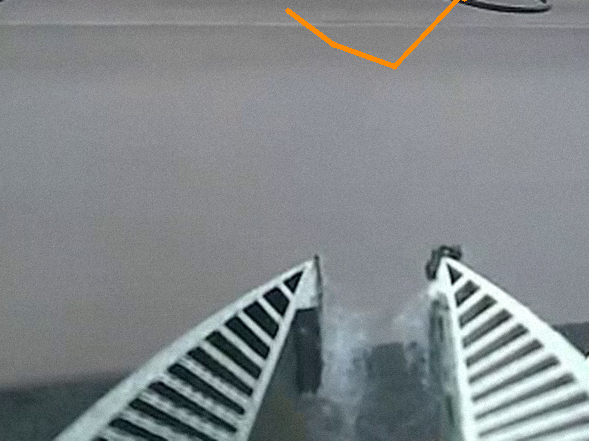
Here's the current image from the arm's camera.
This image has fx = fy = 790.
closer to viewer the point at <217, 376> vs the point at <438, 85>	the point at <217, 376>
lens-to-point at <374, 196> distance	46 cm
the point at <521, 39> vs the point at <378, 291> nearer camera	the point at <521, 39>
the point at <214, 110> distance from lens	41 cm
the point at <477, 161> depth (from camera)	46 cm
